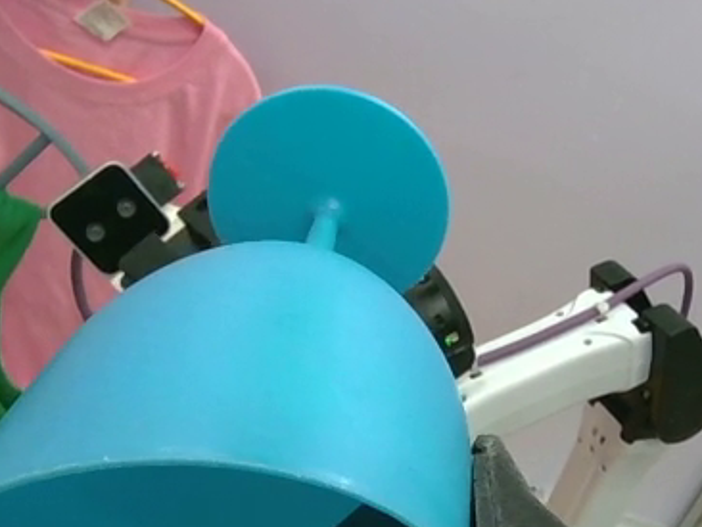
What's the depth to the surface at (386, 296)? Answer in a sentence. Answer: I'd say 0.143 m.
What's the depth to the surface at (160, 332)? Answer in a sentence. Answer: I'd say 0.110 m.
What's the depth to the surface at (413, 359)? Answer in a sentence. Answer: I'd say 0.125 m.
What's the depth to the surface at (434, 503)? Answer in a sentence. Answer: I'd say 0.091 m.
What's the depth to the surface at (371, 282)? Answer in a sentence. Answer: I'd say 0.145 m.
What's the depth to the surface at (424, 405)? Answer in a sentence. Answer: I'd say 0.114 m.
